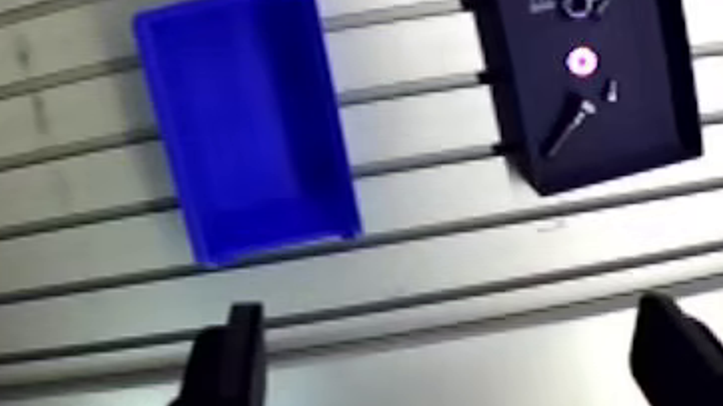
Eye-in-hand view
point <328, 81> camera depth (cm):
42.3
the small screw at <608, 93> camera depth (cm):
49.8
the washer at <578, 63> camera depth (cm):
49.2
